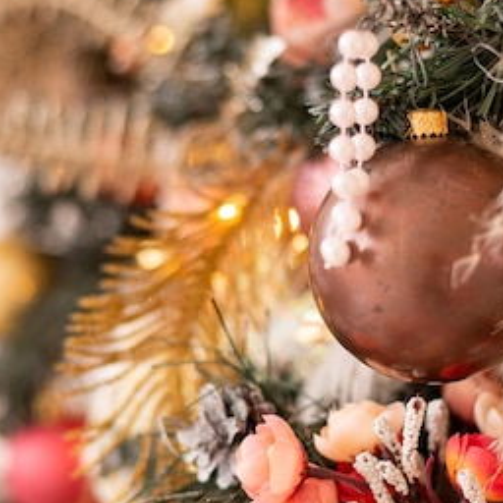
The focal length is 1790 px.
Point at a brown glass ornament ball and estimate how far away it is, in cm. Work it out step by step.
Location: (427, 266)
Edge pixels: (421, 382), (433, 140)
Span in pixels = √((433 − 421)² + (382 − 140)²) = 242 px
True span ≈ 7.9 cm
Distance = focal length × true span ÷ span in pixels = 1790 × 7.9 ÷ 242 = 58.4 cm
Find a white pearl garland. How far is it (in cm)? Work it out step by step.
Location: (350, 140)
Edge pixels: (336, 268), (360, 30)
Span in pixels = √((360 − 336)² + (268 − 30)²) = 239 px
True span ≈ 7.8 cm
Distance = focal length × true span ÷ span in pixels = 1790 × 7.8 ÷ 239 = 58.4 cm
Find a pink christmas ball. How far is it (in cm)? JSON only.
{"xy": [46, 472], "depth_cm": 104.2}
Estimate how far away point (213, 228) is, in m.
0.796
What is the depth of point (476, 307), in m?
0.584
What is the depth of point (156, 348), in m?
0.763
